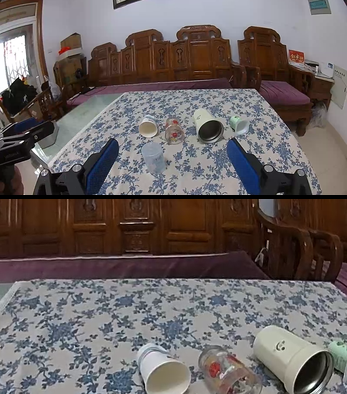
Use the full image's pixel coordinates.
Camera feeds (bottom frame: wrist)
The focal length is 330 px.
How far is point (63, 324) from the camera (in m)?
0.705
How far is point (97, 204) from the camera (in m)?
1.503
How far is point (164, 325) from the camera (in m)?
0.702
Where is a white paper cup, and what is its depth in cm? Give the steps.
Pixel: (162, 372)
Edges: (141, 378), (183, 363)
Apparent size = √((183 − 141)² + (378 − 363)²) = 45 px
Physical size ≈ 6.7 cm
Depth = focal length × physical size / apparent size = 330 × 6.7 / 45 = 49.1 cm
